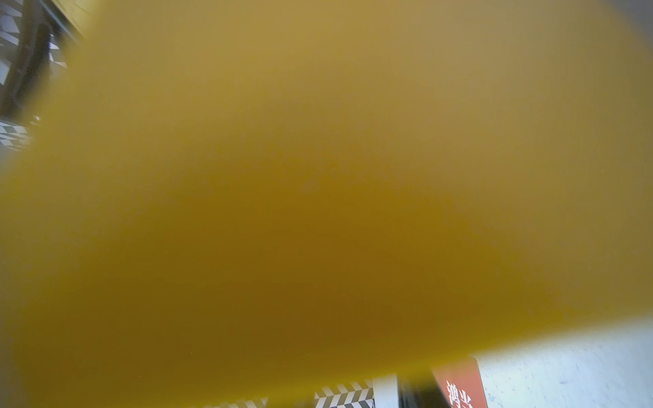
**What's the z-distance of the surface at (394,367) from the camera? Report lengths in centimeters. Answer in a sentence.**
Seen from the camera, the surface at (394,367) lies at a depth of 7.7cm.

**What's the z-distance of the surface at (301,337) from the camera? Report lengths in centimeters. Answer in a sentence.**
Seen from the camera, the surface at (301,337) lies at a depth of 7.8cm.

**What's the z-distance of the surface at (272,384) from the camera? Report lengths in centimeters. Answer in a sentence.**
Seen from the camera, the surface at (272,384) lies at a depth of 7.5cm.

